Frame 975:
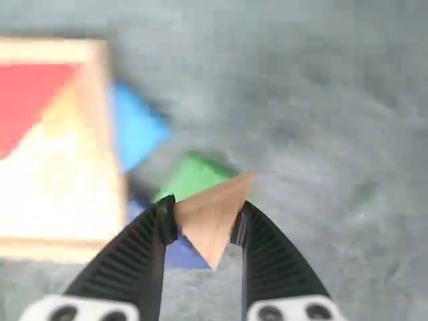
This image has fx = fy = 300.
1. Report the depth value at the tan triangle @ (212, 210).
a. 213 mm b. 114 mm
b
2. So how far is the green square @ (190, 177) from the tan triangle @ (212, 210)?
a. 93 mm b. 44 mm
b
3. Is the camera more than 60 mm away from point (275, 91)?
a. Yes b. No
a
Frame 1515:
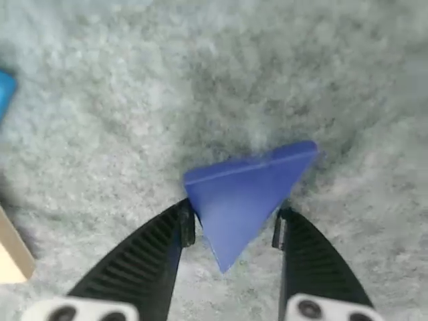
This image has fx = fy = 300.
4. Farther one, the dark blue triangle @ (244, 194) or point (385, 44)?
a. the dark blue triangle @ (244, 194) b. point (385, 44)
a
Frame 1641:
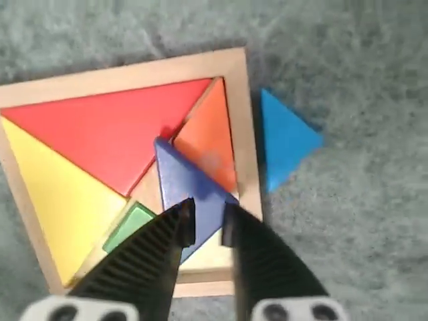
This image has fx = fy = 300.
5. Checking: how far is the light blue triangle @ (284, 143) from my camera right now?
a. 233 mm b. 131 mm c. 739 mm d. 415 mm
b
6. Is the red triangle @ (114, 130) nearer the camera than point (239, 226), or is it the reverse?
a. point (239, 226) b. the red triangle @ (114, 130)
a
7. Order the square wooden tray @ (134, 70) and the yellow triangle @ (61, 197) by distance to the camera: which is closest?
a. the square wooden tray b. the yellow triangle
a
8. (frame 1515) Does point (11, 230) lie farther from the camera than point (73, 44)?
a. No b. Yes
b
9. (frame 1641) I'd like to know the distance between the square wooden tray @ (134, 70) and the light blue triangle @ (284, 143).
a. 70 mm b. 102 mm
a
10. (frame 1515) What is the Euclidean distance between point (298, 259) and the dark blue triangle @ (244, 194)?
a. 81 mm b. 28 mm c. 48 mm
b
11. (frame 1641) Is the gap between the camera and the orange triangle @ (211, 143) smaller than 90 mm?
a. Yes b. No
b
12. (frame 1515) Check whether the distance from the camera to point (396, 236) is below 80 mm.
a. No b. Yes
a
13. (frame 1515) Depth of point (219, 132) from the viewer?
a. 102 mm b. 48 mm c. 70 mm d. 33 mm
a
